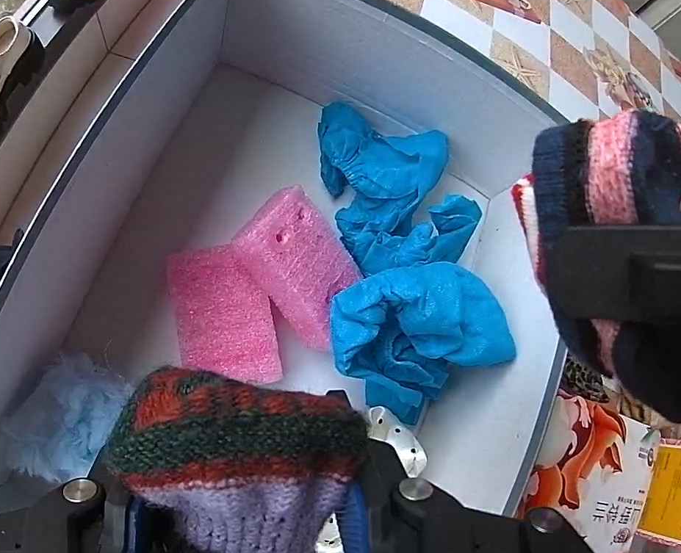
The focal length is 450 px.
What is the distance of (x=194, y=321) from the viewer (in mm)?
201

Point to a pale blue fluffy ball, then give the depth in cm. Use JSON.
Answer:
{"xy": [73, 422], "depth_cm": 15.7}

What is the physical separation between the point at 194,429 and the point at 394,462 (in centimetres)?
4.7

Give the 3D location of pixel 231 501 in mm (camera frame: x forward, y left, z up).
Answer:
(70, 17, -39)

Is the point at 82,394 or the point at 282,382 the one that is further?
the point at 282,382

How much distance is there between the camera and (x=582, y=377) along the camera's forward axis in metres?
0.26

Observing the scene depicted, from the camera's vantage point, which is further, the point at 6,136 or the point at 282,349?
the point at 6,136

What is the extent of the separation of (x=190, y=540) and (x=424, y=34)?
216mm

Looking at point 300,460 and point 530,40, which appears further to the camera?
point 530,40

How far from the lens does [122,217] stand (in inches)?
8.26

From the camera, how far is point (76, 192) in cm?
13.6

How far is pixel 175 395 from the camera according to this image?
79mm

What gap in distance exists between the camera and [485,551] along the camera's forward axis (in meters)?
0.07

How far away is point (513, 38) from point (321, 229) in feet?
0.95

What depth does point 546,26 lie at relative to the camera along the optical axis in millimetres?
373

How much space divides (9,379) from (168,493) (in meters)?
0.12

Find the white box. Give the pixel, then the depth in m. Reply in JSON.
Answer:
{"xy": [304, 33], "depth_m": 0.214}

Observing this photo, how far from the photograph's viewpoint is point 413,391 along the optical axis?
0.690ft

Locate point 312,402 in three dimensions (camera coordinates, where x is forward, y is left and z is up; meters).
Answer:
(0.083, 0.005, -0.024)
